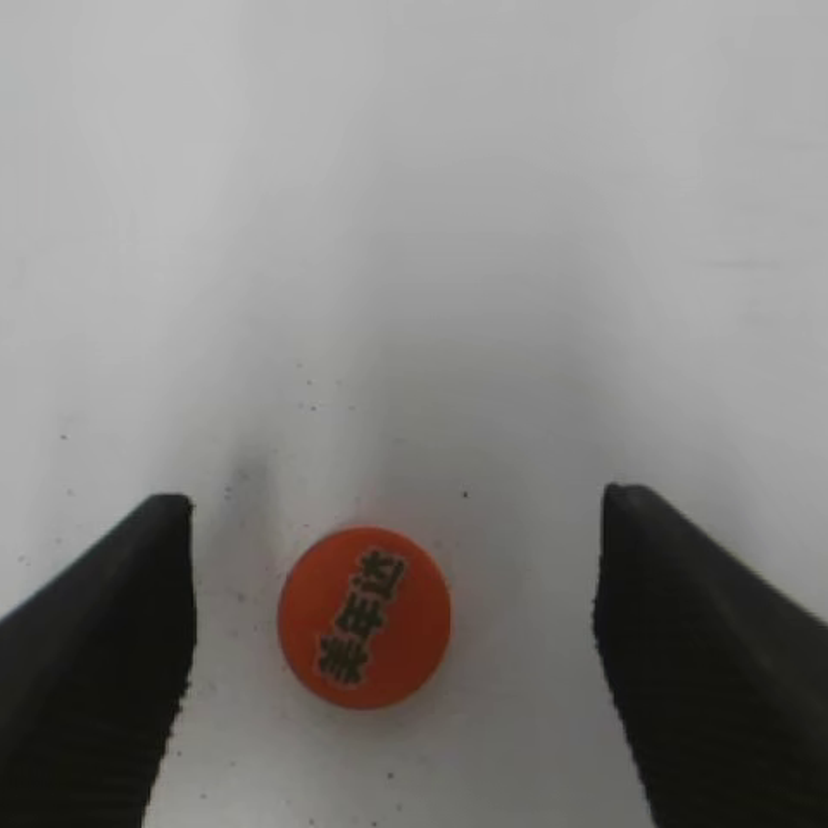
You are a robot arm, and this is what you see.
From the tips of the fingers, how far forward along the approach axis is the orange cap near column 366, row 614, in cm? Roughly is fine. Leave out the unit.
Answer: 1
